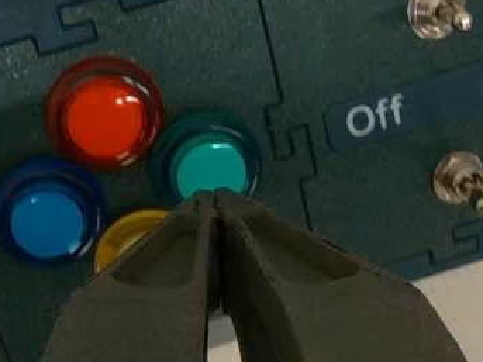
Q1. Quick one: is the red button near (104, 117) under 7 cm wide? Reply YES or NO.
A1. YES

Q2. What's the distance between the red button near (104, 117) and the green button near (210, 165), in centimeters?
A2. 3.2 cm

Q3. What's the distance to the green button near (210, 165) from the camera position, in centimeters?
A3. 17.0 cm

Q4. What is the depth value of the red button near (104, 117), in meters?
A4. 0.162 m

